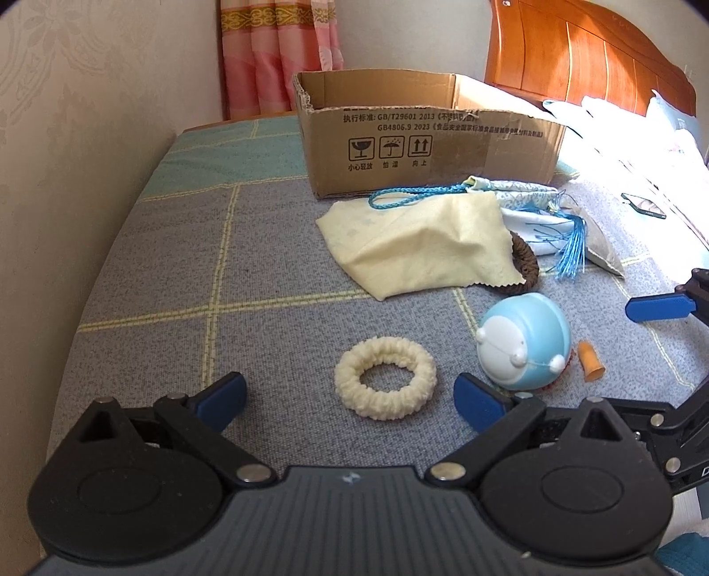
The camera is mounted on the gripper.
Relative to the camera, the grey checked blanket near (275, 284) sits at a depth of 19.8 cm.
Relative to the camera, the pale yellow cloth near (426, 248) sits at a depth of 18.7 cm.
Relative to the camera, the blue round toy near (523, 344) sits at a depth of 12.3 cm.
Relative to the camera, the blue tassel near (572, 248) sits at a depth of 19.5 cm.
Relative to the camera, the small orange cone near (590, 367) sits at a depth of 14.4 cm.
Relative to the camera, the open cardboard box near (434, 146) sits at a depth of 24.1 cm.
